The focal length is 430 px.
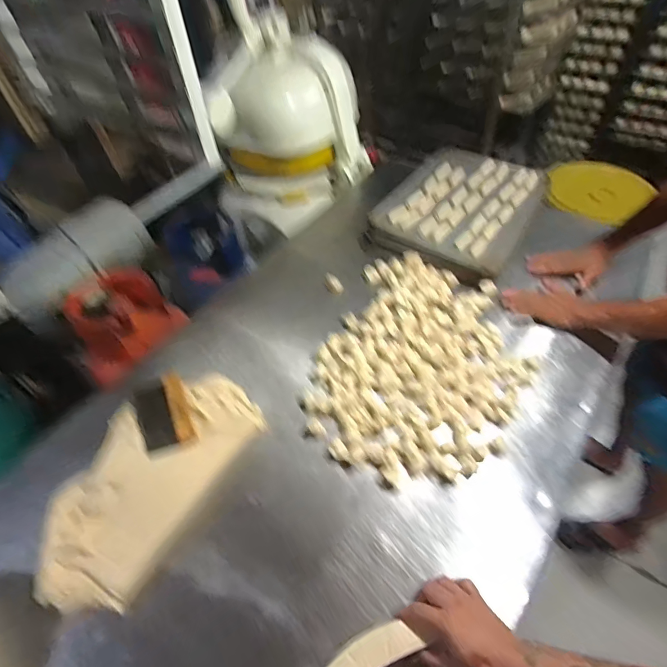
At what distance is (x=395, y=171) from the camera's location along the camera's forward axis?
1.422 meters

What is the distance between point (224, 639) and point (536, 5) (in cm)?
180.9

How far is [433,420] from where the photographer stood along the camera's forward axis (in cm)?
82.6

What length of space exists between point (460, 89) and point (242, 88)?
0.816 metres

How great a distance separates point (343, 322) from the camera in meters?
0.998

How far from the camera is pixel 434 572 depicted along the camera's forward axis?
2.245 ft

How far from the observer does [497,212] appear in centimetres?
115.0

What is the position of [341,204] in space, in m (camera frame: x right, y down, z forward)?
(0.028, -0.437, 1.471)

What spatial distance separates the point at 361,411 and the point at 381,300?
0.302 meters

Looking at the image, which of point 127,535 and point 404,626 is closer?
point 404,626

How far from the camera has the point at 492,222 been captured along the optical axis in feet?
3.727

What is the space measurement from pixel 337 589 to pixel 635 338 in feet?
2.430

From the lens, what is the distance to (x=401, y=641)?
0.563m

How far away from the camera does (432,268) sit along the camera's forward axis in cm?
108.5

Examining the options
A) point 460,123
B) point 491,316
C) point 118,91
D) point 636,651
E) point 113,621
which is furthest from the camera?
point 460,123

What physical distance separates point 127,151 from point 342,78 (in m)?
0.763

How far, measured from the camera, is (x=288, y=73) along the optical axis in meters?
1.280

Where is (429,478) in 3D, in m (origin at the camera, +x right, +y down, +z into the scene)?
(0.167, 0.253, 0.759)

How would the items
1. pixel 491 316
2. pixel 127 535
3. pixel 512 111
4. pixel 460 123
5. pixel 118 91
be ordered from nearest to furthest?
pixel 127 535 → pixel 491 316 → pixel 118 91 → pixel 512 111 → pixel 460 123

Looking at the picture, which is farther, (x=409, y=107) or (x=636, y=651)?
(x=409, y=107)

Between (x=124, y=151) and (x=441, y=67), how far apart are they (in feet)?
3.794

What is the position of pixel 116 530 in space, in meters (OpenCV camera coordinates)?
(-0.357, 0.324, 0.715)
